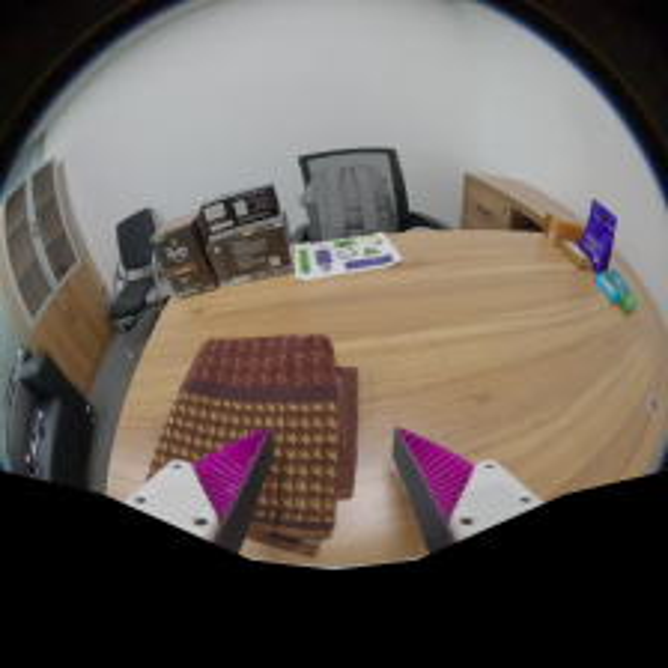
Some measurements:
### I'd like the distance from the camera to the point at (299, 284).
approx. 0.435 meters

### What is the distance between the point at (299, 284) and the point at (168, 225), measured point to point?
approx. 0.288 meters

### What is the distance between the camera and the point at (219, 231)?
approx. 0.385 meters

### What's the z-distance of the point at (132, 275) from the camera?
approx. 1.536 meters

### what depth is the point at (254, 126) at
approx. 1.068 meters

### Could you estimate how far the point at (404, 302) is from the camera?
approx. 0.375 meters

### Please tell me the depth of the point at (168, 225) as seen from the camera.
approx. 0.389 meters

